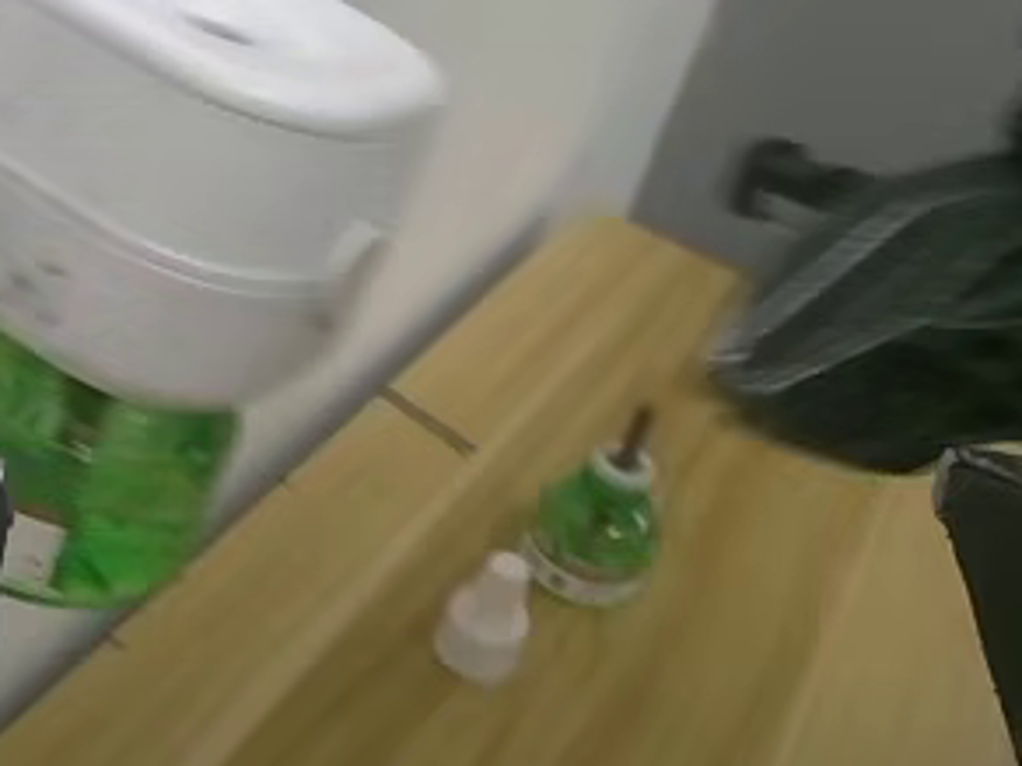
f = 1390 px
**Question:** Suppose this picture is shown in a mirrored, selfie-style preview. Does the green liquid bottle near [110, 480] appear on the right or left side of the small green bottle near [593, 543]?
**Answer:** Right

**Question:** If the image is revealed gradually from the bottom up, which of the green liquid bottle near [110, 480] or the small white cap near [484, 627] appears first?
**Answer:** The small white cap

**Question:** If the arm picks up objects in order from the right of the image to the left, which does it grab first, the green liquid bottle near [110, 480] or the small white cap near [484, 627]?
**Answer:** The small white cap

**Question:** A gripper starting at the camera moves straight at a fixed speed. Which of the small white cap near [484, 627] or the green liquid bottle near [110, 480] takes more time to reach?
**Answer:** The small white cap

